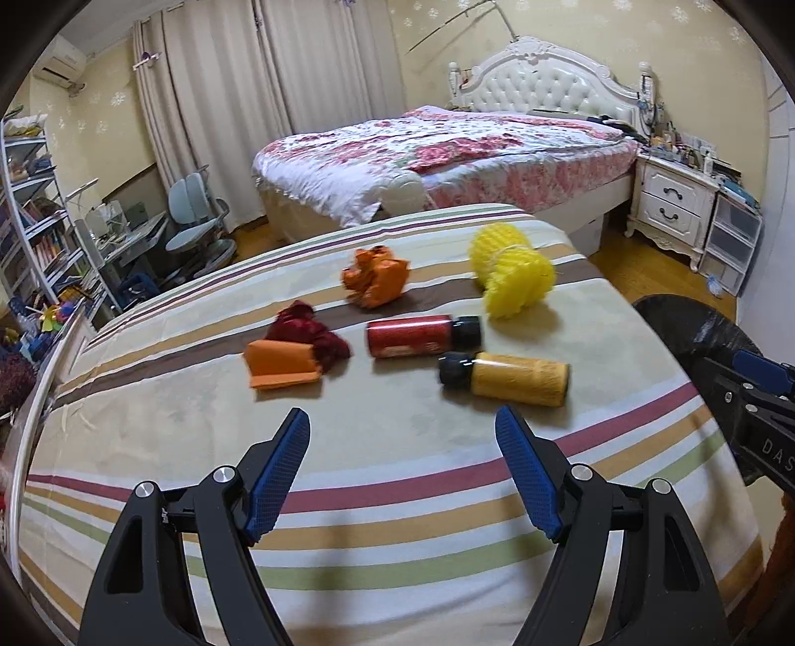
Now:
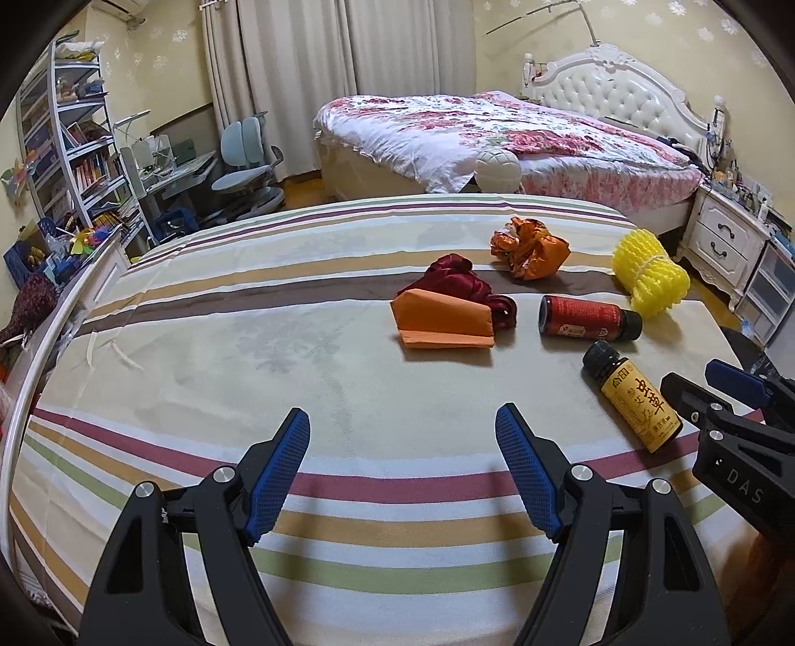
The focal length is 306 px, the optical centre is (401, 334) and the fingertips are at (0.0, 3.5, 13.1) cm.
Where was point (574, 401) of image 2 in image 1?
[393, 421]
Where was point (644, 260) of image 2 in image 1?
[492, 257]
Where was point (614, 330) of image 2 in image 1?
[446, 341]
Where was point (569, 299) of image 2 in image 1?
[392, 322]
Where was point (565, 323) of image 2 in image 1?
[386, 346]
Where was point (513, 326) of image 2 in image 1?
[347, 356]
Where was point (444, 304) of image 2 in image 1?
[275, 350]
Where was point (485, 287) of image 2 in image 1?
[317, 327]
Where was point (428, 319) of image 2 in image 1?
[266, 365]
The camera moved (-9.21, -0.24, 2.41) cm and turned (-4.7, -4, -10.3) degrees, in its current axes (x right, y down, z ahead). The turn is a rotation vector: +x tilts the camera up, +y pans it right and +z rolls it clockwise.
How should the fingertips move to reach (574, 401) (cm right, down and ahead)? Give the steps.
Match in image 1: (393, 421)
Lens distortion: too large to triangulate
Estimated depth ≈ 14.1 cm
Right of the camera ≈ 9.2 cm
Down from the camera ≈ 3.6 cm
From the fingertips = (right, down, depth) − fingertips = (9.2, 3.6, 14.1) − (0.0, 3.5, 13.1) = (9.2, 0.1, 1.0) cm
If I closed now, would that point be between the fingertips? no
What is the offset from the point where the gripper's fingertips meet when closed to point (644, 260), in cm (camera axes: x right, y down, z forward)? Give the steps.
Match in image 1: (492, 257)
Lens distortion: too large to triangulate
Estimated depth ≈ 16.9 cm
Right of the camera ≈ 18.0 cm
Down from the camera ≈ -5.5 cm
From the fingertips = (right, down, depth) − fingertips = (18.0, -5.5, 16.9) − (0.0, 3.5, 13.1) = (18.0, -9.0, 3.8) cm
If I closed now, would that point be between the fingertips? no
